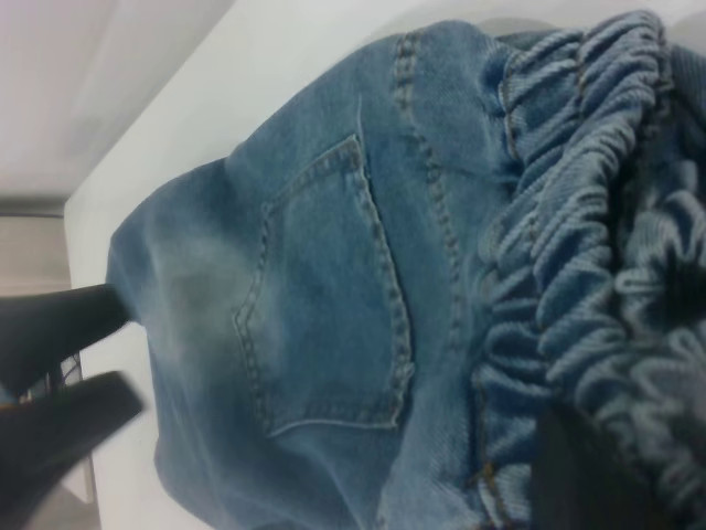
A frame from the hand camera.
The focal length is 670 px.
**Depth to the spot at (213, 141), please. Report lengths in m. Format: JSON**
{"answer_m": 0.469}

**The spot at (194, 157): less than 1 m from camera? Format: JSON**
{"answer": true}

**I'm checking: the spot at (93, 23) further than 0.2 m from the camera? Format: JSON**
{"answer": true}

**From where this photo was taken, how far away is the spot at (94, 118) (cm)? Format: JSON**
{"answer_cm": 71.1}

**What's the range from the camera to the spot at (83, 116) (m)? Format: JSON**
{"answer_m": 0.702}

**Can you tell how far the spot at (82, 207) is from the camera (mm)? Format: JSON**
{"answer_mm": 807}

